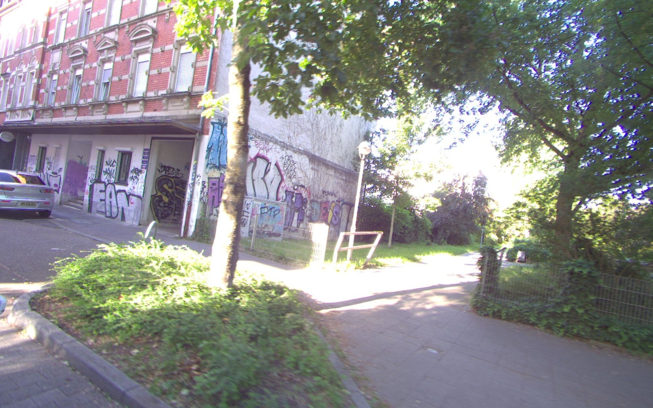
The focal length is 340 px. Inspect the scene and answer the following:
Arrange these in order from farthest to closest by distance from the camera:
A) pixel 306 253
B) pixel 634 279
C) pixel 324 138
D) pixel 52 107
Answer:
pixel 52 107
pixel 324 138
pixel 306 253
pixel 634 279

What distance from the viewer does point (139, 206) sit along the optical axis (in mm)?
13080

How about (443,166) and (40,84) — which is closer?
(443,166)

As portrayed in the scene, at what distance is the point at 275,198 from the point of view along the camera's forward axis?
1445cm

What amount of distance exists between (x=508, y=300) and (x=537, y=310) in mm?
968

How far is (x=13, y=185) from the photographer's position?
10.8m

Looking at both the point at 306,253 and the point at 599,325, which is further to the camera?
the point at 306,253

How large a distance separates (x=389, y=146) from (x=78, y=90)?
16.4 metres

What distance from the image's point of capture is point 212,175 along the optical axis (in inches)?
458

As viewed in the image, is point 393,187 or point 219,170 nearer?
point 219,170

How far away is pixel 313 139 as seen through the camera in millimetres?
16436

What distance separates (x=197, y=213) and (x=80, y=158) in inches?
410

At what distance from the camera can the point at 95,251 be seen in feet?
26.6

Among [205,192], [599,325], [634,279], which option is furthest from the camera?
[205,192]

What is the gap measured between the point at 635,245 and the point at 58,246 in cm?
1226

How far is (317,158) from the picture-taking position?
1685 centimetres

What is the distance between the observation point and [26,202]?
11.0m

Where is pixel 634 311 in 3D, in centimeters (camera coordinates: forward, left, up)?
(610, -555, -187)

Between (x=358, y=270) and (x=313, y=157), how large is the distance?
8.00m

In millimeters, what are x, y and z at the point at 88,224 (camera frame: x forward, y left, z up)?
(12171, 8505, -702)

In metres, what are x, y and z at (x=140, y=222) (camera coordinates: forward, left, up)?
(12.88, 7.04, -0.66)

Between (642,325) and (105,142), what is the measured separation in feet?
59.5

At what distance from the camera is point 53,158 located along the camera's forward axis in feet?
58.4
